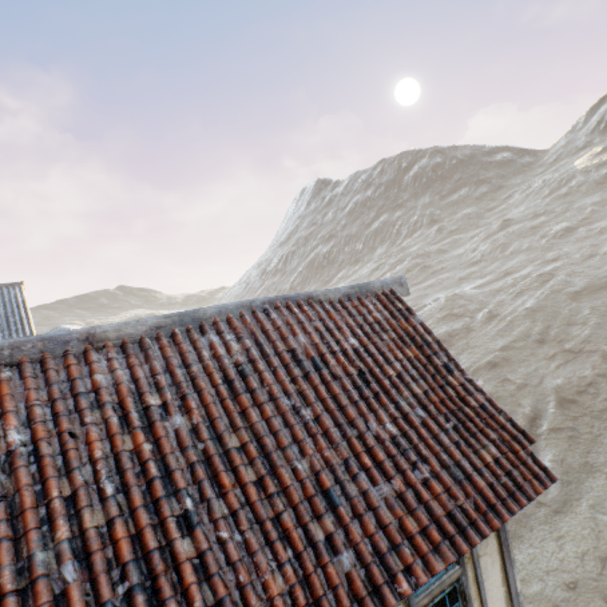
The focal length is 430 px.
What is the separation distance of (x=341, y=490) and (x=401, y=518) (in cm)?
70

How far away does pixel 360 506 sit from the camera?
176 inches

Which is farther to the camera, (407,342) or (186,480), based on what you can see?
(407,342)

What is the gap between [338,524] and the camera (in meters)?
4.30

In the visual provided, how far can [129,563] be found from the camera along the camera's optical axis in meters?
3.47

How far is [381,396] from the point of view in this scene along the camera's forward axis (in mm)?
5751

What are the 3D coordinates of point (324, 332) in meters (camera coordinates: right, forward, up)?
(0.31, 6.30, -0.44)

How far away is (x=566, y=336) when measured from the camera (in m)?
32.5

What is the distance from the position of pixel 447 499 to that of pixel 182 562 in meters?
2.96

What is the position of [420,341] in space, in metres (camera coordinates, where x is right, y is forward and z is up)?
(1.89, 6.89, -0.63)

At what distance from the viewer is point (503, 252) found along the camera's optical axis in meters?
56.1

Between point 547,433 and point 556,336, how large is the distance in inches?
427

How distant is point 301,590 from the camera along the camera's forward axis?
3714 millimetres

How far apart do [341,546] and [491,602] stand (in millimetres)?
2662

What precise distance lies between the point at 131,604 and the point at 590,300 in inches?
1593

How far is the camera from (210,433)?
4.60 meters

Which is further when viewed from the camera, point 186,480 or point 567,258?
point 567,258

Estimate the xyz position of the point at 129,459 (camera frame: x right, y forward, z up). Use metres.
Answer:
(-1.69, 4.11, -1.52)

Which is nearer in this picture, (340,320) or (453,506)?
(453,506)

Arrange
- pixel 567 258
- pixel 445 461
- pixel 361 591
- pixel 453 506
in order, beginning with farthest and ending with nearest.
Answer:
pixel 567 258 → pixel 445 461 → pixel 453 506 → pixel 361 591

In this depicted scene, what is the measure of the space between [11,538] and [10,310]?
13.3 m

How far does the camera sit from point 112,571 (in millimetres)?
3440

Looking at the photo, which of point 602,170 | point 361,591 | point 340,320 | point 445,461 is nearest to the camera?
point 361,591
